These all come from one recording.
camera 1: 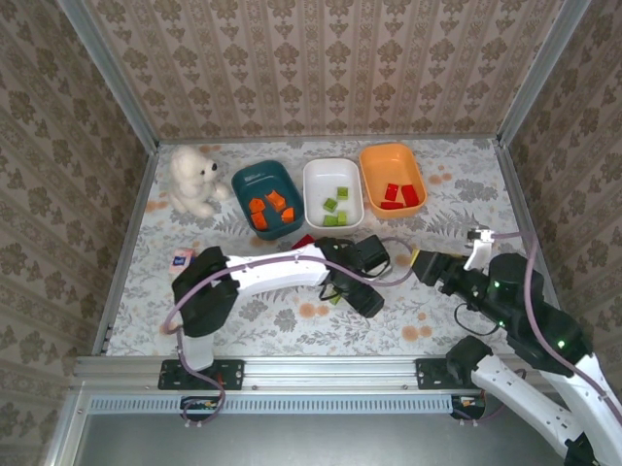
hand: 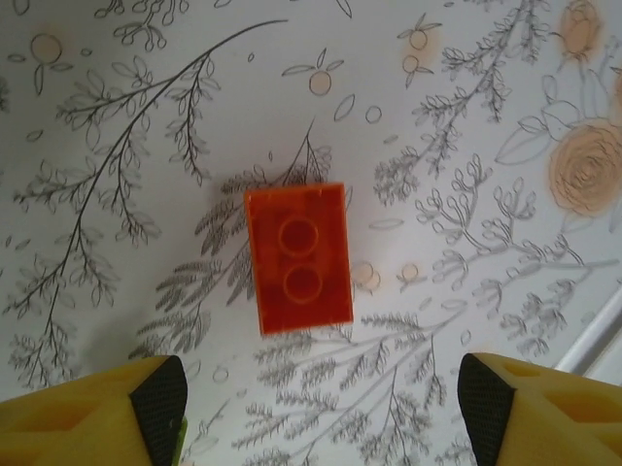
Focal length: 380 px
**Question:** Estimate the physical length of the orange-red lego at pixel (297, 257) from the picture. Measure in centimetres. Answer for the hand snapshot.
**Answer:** 4.7 centimetres

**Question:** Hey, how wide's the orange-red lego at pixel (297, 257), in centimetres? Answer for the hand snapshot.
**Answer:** 3.1 centimetres

